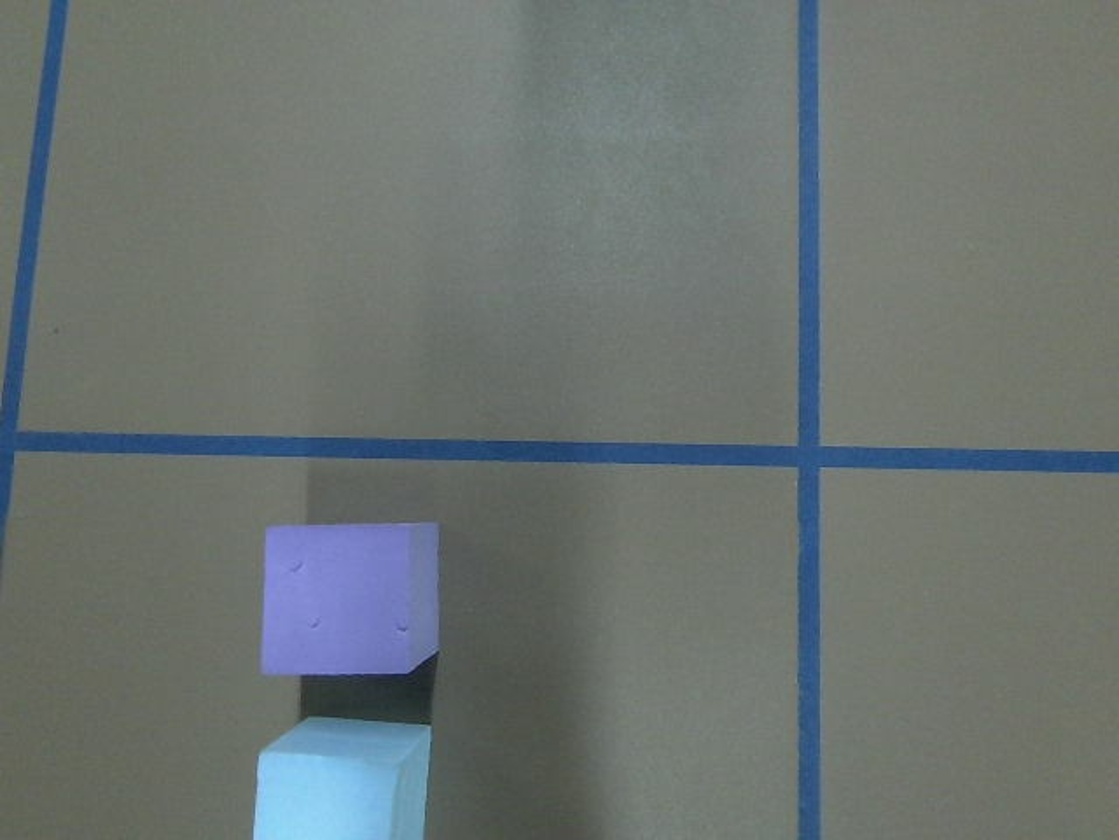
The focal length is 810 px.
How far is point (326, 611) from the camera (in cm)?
33.3
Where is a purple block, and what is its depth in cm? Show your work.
Position in the image: (352, 590)
Opposite edges: (264, 599), (436, 599)
Size in pixels = 436 − 264 = 172 px
Real size ≈ 7.5 cm
Distance from the camera = focal length × real size ÷ size in pixels = 810 × 7.5 ÷ 172 = 35.3 cm
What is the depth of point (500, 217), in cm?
41.2
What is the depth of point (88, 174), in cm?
42.7
